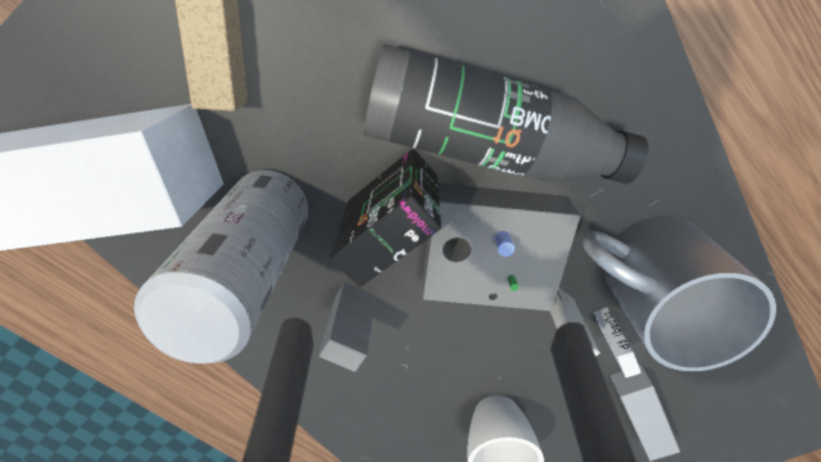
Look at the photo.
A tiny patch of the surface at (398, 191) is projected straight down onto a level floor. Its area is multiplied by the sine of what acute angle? 0°
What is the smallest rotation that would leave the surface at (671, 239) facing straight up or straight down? 89°
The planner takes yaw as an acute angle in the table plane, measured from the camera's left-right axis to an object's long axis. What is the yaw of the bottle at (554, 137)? 15°
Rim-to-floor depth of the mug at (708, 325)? 7.3 centimetres
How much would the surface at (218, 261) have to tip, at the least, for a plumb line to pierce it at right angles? 90°
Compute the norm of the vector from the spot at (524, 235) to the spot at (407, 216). 9.7 centimetres
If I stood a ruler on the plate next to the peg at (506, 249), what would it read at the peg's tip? 1.5 centimetres
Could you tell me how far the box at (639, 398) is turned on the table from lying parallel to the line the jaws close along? 60°
